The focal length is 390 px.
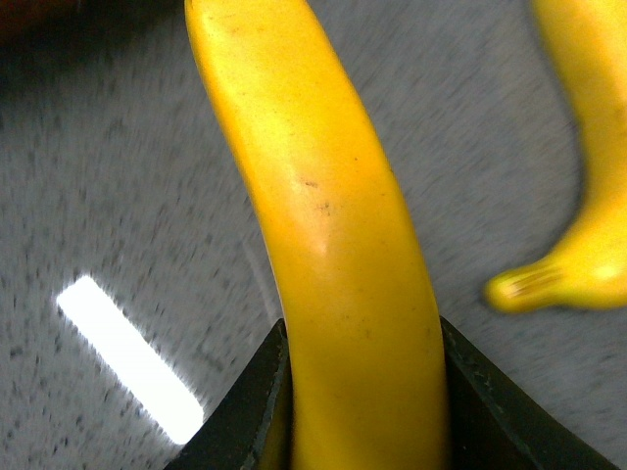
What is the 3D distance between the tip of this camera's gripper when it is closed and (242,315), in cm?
5.2

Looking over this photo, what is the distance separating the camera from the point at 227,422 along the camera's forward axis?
65mm

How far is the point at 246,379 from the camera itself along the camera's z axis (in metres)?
0.07

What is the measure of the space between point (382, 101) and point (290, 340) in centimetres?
12.7

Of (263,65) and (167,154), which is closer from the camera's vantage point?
(263,65)

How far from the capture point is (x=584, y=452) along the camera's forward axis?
5.9 cm

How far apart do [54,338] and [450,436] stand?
0.13 metres

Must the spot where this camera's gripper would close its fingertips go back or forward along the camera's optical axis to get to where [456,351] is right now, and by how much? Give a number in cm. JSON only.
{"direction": "back", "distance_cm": 2.0}

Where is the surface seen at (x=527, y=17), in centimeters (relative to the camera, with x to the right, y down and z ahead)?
(10.7, -11.2, 19.4)

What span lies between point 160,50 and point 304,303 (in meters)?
0.14

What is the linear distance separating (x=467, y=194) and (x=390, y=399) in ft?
0.38

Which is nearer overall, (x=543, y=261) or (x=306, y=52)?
(x=306, y=52)

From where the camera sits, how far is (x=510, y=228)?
0.527 feet

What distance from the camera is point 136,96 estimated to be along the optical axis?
0.16 meters

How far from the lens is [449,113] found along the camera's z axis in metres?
0.17

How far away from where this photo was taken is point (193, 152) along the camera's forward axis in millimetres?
153

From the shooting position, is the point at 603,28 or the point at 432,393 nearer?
the point at 432,393

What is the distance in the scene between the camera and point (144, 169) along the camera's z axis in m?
0.15

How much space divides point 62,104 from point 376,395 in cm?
15.8

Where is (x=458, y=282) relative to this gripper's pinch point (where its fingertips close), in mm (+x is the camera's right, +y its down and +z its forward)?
(48, -6, 52)

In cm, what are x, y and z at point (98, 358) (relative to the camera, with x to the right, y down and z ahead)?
(-7.3, 4.0, 13.1)

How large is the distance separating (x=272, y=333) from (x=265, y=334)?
0.05 m

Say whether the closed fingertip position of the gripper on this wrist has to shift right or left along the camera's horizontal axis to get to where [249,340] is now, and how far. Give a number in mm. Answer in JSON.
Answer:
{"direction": "left", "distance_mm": 31}

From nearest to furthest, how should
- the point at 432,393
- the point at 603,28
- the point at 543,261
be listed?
the point at 432,393
the point at 543,261
the point at 603,28

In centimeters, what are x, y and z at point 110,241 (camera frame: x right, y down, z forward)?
(-7.4, 0.1, 14.1)

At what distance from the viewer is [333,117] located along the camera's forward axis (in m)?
0.08

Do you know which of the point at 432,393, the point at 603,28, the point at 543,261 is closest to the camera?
the point at 432,393
